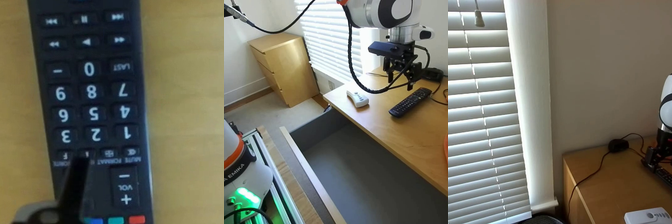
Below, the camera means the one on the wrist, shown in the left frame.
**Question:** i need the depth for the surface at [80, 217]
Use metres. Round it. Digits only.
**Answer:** 0.12

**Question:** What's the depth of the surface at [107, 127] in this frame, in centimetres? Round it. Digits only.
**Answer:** 21

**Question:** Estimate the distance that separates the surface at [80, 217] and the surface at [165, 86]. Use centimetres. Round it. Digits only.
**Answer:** 12

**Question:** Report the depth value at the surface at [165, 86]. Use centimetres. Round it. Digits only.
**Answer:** 23

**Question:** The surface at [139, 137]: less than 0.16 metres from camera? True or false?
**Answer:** False.

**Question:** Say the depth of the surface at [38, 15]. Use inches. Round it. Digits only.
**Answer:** 8

